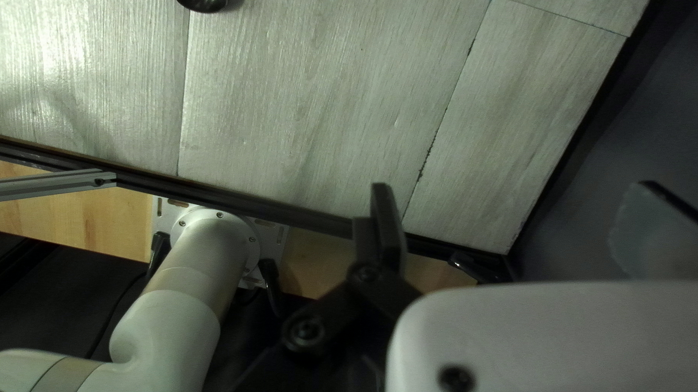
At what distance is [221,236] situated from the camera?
19.12 inches

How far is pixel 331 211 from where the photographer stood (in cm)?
53.5

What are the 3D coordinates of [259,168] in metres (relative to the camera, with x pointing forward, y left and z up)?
(0.508, 0.109, 0.032)

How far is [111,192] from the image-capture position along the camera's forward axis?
53.1cm

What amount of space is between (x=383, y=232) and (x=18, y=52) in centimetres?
53.3

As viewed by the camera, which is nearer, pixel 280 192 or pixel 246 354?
pixel 280 192

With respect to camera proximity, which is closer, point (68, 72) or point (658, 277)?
point (658, 277)

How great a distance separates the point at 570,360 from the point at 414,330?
2.7 centimetres

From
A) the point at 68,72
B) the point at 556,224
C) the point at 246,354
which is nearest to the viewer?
the point at 68,72

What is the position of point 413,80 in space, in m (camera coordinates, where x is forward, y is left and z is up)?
(0.451, -0.080, 0.130)

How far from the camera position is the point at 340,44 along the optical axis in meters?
0.43

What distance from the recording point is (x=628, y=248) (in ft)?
0.47

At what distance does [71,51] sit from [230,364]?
459 mm

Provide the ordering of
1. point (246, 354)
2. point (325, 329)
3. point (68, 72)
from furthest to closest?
point (246, 354)
point (68, 72)
point (325, 329)

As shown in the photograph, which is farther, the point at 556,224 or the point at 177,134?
the point at 556,224

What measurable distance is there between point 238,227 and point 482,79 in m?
0.35

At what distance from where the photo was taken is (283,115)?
0.47 m

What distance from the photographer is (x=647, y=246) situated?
133 mm

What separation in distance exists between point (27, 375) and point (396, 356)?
354mm

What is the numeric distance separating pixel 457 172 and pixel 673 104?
0.25m

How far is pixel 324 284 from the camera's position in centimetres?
59.7

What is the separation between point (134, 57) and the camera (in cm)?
44.6

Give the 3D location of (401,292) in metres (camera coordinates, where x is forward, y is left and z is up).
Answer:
(0.101, -0.015, -0.026)
